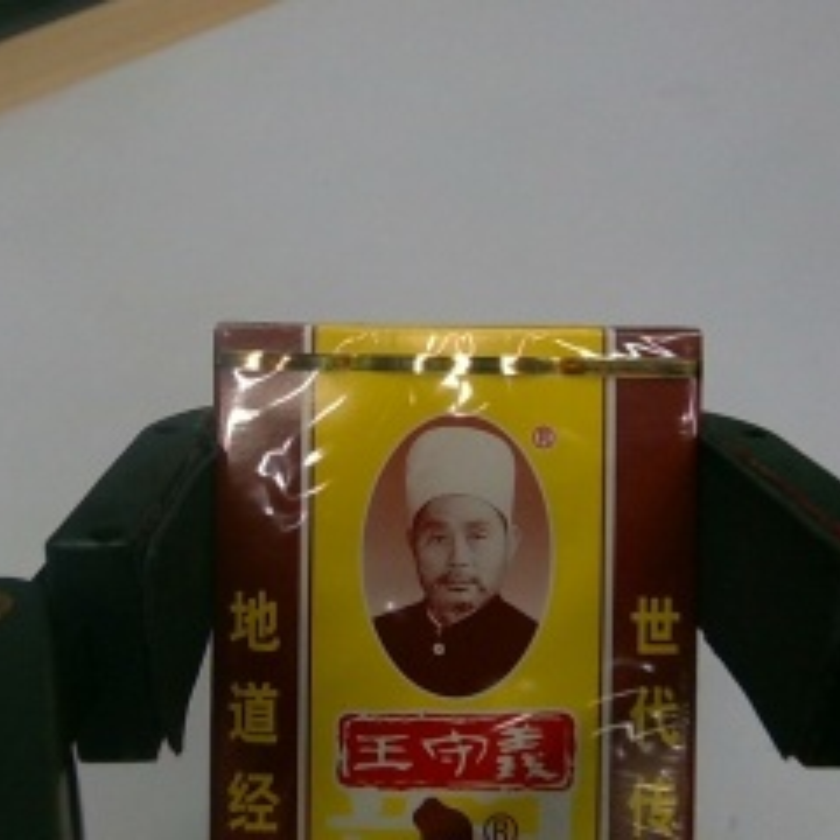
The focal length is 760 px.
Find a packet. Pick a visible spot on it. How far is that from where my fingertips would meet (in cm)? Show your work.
Where the fingertips would meet: pixel (439, 471), depth ≈ 11.4 cm
Packet: pixel (453, 666), depth ≈ 8.2 cm
Forward = object depth − fingertip depth = 8.2 − 11.4 = -3.2 cm
Right of the fingertips ≈ -0.1 cm
Down from the fingertips ≈ 1.9 cm
Straight-line distance = √(forward² + right² + down²) = √((-3.2)² + (-0.1)² + 1.9²) = 3.7 cm
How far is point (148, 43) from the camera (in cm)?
34.7
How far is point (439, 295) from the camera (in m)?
0.240
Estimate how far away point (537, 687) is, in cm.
8.2
